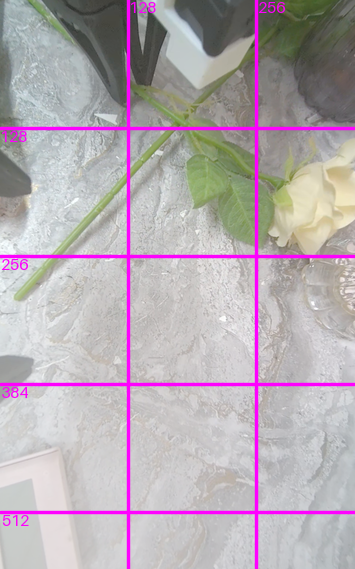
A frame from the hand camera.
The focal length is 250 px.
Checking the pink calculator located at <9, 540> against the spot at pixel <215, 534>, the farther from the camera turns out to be the spot at pixel <215, 534>.
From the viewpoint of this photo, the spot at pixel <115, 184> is 197 mm away.
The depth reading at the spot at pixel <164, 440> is 195 mm.
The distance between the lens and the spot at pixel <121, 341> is 197 mm.
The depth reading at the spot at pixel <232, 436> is 207 mm.
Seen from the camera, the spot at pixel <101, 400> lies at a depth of 189 mm.
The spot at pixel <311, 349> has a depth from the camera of 229 mm.
